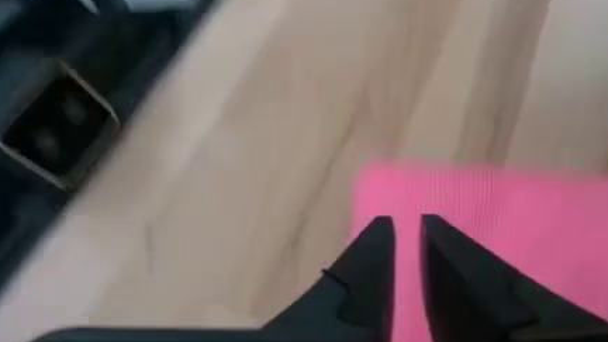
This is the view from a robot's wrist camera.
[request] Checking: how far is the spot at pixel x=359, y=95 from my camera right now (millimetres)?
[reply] 221
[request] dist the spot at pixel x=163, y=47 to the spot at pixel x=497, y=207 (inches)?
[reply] 7.9
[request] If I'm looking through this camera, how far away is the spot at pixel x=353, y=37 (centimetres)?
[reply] 24.1
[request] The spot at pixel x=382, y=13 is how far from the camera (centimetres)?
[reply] 24.5
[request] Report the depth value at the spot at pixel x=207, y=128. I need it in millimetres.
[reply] 233
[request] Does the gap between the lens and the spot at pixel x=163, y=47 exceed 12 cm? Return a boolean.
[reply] True
